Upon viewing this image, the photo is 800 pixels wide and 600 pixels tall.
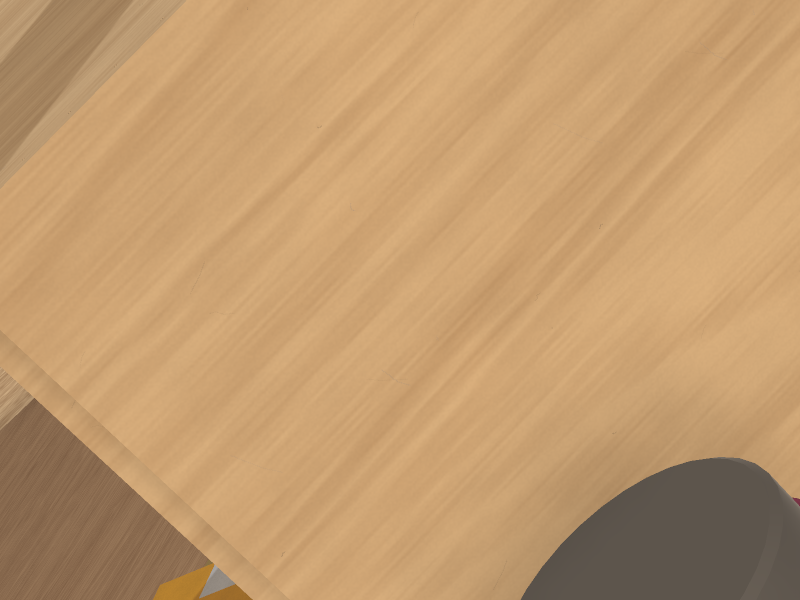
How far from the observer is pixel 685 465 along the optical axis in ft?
1.914

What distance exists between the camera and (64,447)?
412.7 cm

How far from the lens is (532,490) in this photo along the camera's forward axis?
615mm

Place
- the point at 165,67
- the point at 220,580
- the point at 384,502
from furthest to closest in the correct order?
1. the point at 220,580
2. the point at 384,502
3. the point at 165,67

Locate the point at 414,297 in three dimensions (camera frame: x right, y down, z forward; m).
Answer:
(0.003, -0.001, 0.595)

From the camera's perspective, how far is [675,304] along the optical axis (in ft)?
2.019

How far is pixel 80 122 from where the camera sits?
562mm

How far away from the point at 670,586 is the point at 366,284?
0.099 metres

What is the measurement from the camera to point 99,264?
57.1cm

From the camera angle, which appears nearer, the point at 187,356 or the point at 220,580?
the point at 187,356

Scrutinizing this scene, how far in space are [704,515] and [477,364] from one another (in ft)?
0.230

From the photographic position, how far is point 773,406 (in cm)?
63.0

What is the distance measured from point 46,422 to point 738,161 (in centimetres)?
372.5

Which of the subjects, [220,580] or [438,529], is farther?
[220,580]

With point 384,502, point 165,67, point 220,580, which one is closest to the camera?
point 165,67

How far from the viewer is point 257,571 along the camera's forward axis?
0.602 m

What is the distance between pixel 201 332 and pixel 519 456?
84 mm

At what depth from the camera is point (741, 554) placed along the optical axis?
54.2 centimetres

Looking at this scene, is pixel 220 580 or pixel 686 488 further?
pixel 220 580

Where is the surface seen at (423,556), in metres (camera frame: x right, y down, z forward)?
(0.006, 0.060, 0.610)

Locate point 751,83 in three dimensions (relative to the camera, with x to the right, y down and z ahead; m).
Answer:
(0.082, -0.051, 0.609)

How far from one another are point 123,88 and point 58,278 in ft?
0.144

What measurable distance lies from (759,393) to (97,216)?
0.169 meters
